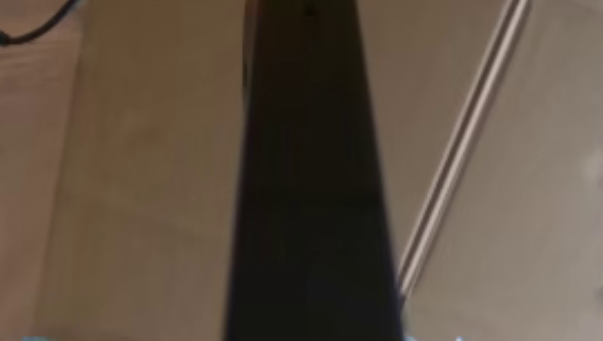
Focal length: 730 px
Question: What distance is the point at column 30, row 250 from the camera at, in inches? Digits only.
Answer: 33.1

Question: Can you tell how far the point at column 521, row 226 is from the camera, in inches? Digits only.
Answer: 33.4

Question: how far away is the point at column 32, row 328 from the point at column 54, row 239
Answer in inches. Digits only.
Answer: 5.3

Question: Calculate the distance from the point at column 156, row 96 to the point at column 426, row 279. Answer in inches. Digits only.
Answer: 15.2

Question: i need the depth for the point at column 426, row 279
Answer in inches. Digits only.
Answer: 34.5

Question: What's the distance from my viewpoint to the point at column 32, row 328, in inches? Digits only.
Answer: 36.7

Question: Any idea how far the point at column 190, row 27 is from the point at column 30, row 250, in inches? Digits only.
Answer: 12.5

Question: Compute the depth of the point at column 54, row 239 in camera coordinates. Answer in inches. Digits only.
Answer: 35.3

